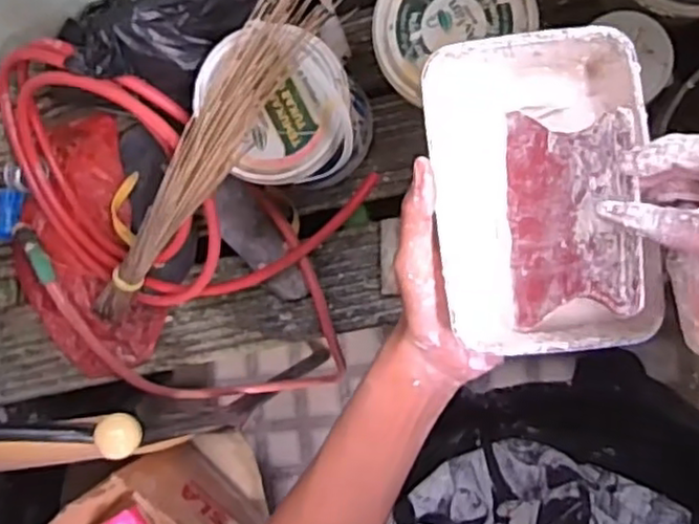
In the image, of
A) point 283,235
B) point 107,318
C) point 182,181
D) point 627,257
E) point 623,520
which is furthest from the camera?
point 107,318

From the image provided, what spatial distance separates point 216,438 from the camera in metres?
1.137

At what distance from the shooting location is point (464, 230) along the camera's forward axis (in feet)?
1.334

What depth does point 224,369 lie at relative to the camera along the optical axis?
1672 millimetres

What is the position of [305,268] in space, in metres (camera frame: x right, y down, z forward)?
(-0.060, 0.009, 1.007)

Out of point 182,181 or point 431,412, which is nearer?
point 431,412

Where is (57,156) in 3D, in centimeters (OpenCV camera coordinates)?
(-44.2, -16.0, 112.9)

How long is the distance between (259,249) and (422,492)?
2.021 ft

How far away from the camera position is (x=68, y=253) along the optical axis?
1.135 m

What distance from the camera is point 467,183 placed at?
40.8 cm

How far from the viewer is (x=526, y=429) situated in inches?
20.61

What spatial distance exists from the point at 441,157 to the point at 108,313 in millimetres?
820

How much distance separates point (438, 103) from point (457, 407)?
1.019ft

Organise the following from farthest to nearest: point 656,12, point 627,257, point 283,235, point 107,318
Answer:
point 107,318 → point 283,235 → point 656,12 → point 627,257

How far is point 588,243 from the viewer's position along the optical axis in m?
0.358

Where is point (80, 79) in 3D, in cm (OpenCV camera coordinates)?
(-33.2, -22.6, 91.9)

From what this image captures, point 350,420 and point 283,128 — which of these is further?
point 283,128

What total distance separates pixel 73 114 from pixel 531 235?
3.032 ft

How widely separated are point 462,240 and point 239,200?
0.670 m

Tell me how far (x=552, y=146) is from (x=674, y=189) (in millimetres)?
70

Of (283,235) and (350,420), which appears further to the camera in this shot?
(283,235)

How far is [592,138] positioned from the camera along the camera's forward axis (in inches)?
13.79

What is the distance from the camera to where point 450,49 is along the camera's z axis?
393 mm
